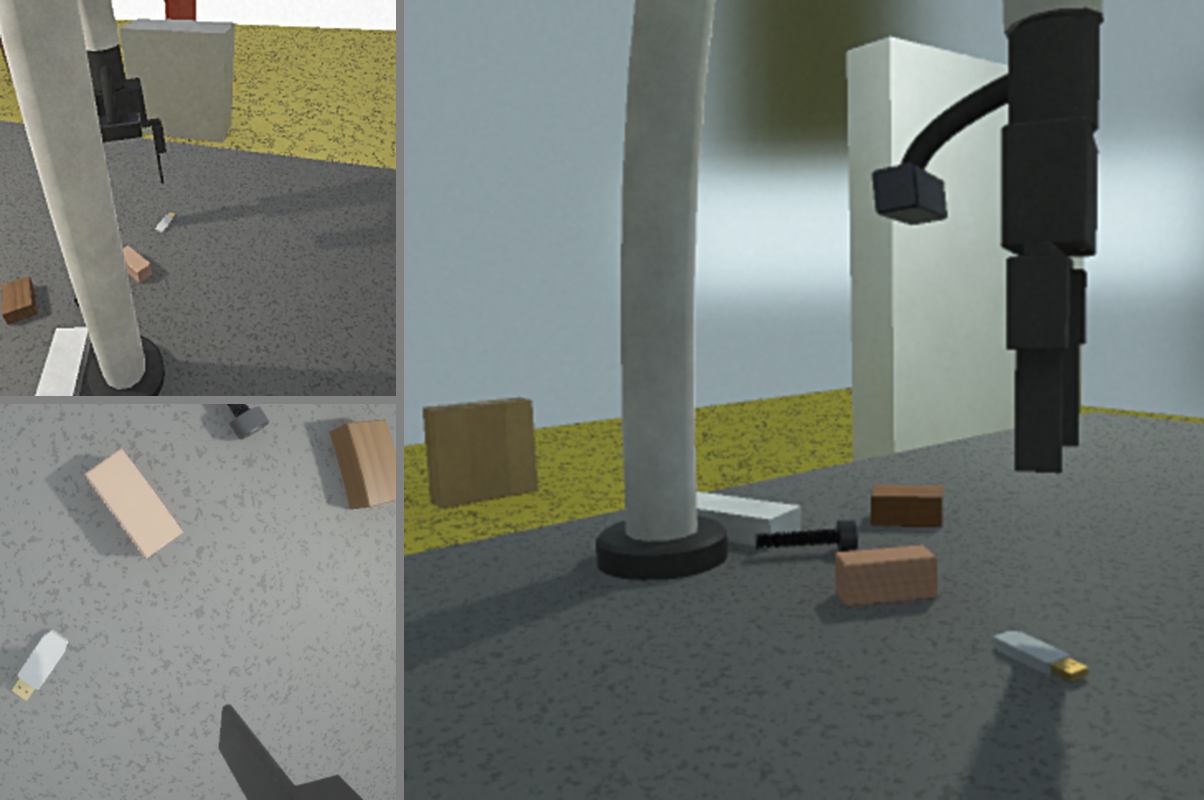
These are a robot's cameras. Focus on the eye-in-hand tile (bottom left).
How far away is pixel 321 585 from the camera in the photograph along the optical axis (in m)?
0.243

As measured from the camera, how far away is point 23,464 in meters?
0.190

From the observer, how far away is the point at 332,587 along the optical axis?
24.6 cm

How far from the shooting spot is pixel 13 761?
0.219 metres

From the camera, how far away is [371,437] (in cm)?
21.0
